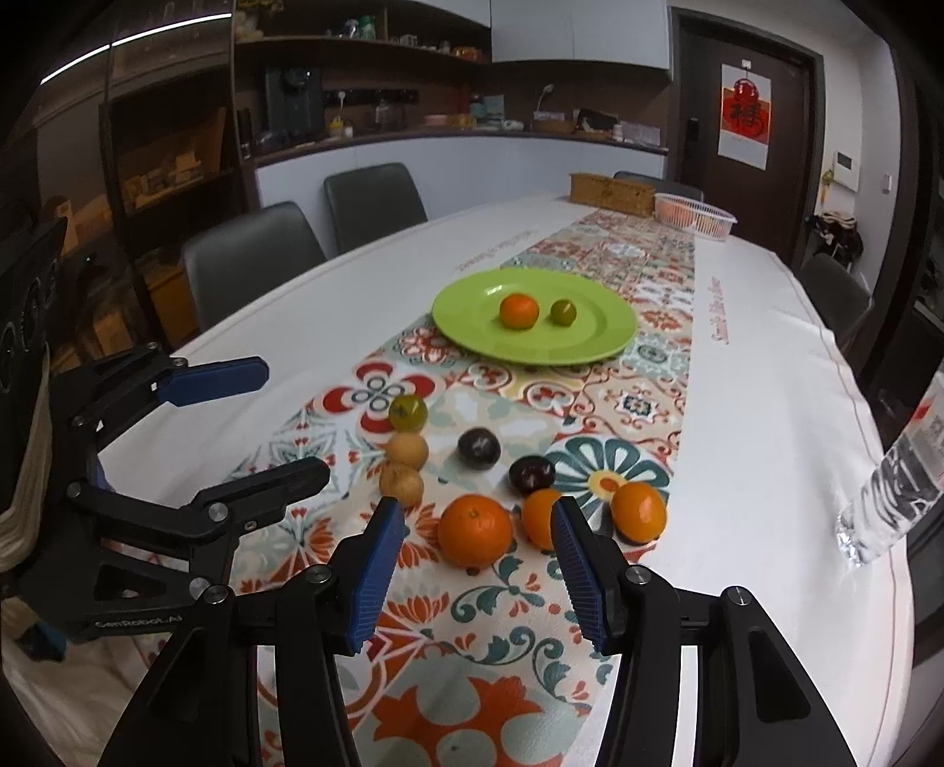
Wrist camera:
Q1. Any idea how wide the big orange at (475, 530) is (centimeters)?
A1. about 3.9 centimeters

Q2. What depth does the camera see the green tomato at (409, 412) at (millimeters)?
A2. about 252 millimeters

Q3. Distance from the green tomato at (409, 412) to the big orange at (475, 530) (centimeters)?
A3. about 10.7 centimeters

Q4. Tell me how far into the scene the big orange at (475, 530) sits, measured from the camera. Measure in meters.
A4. about 0.174 meters

